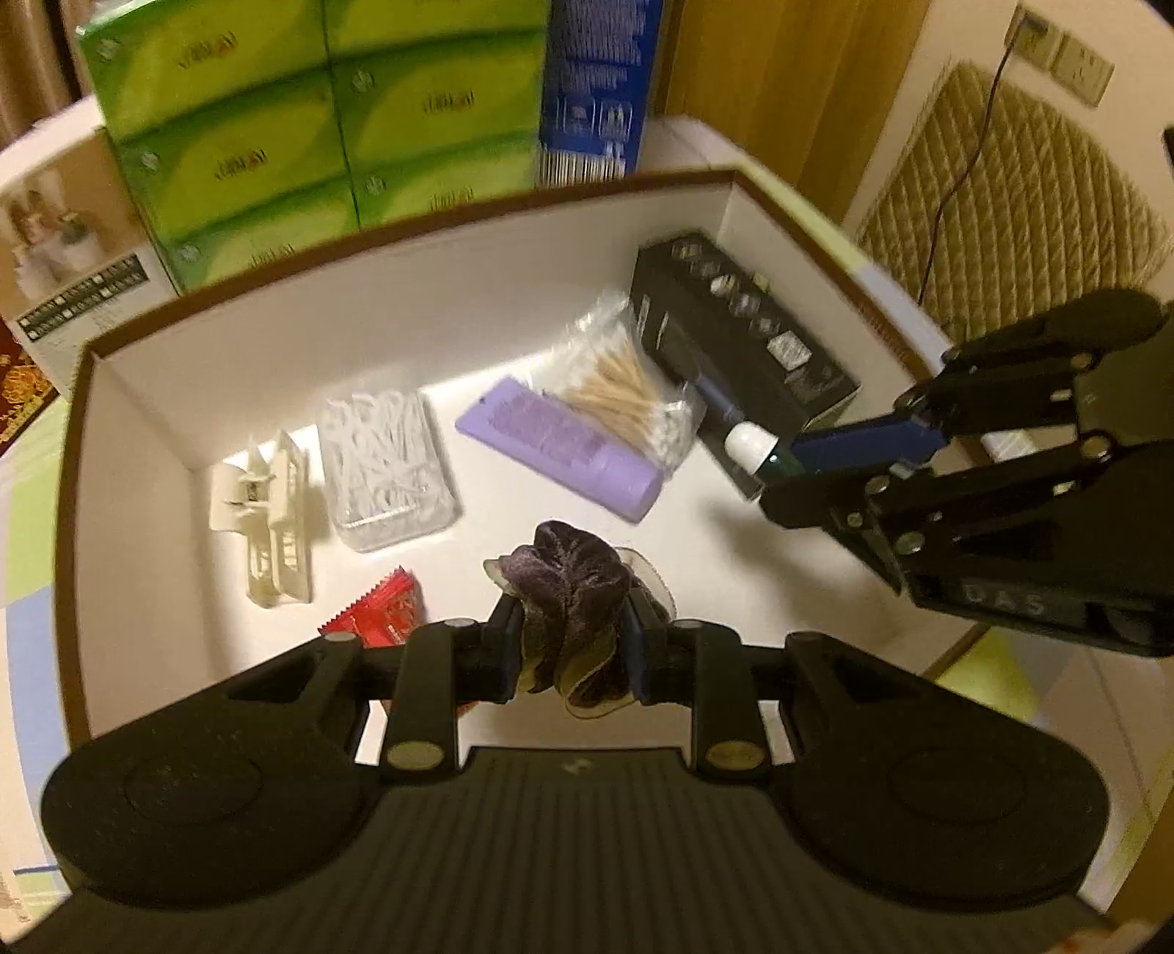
Q1. Relative to the camera, what is the 3D location of the dark purple velvet scrunchie? Give three values in meters along the axes x right, y down, z forward.
A1. 0.000, 0.032, 0.143

Q2. Identify the cream hair clip and give its position relative to the camera as x, y, z in meters, using the axes x right, y down, z forward.
A2. -0.140, 0.011, 0.221

Q3. With the camera at the origin and axes x right, y down, z forward, what are the coordinates of the purple tube in meters?
A3. -0.008, -0.010, 0.273

